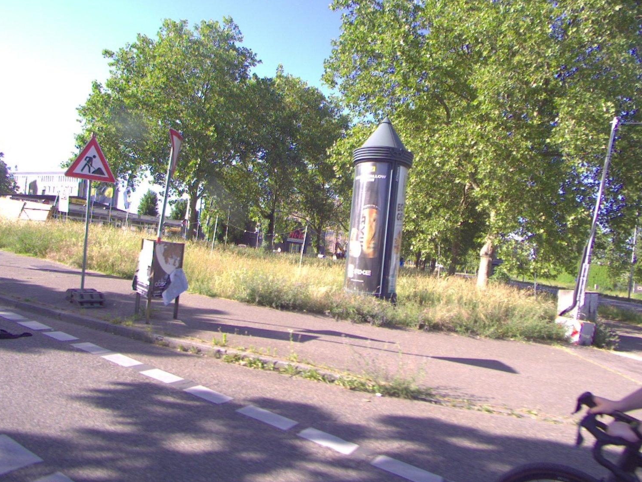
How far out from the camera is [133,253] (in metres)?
13.1

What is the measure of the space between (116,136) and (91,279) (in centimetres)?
2021

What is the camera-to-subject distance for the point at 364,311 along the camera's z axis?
9.80 metres

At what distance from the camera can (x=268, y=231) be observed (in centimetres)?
4375

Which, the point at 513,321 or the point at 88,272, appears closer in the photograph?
the point at 513,321

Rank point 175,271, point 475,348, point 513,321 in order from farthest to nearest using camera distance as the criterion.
point 513,321, point 475,348, point 175,271

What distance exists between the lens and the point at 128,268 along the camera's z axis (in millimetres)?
11328

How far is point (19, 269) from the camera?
10.8 metres

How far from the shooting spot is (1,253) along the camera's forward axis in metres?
13.8

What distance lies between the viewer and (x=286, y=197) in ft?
155

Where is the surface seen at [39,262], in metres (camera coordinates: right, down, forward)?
(-8.35, 0.61, 12.61)

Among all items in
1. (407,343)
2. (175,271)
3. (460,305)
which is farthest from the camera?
(460,305)

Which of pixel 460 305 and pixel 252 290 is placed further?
pixel 460 305

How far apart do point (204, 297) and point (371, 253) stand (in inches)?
176

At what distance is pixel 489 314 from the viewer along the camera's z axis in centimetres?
1141

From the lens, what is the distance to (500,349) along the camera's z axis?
913cm

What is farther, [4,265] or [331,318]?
[4,265]

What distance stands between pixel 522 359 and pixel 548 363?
1.70 feet

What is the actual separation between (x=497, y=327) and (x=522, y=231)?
687 centimetres

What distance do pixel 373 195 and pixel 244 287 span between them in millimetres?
4286

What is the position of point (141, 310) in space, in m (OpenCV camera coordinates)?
(-3.05, 1.14, 7.18)

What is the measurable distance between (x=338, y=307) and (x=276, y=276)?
6.03 feet

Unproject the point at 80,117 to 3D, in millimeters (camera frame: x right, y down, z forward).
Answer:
(-16883, -8324, 30150)
